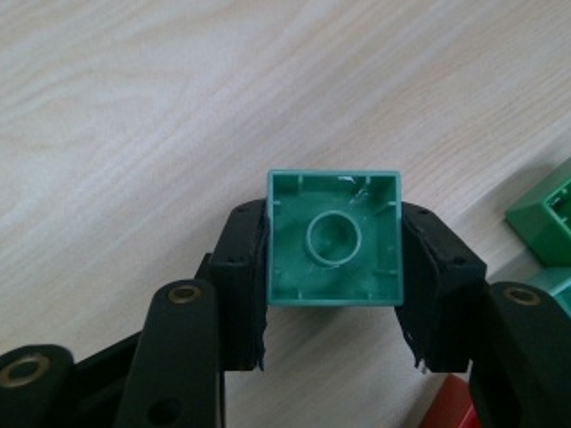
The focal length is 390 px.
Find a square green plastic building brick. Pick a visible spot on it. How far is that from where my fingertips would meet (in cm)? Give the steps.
Where the fingertips would meet: pixel (329, 239), depth ≈ 11.4 cm
Square green plastic building brick: pixel (357, 280), depth ≈ 9.6 cm
Ahead = object depth − fingertip depth = 9.6 − 11.4 = -1.8 cm
Right of the fingertips ≈ 0.6 cm
Down from the fingertips ≈ 0.9 cm
Straight-line distance = √(ahead² + right² + down²) = √((-1.8)² + 0.6² + 0.9²) = 2.1 cm
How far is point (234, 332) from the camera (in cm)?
7.7
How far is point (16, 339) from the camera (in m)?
0.121
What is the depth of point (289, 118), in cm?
13.3
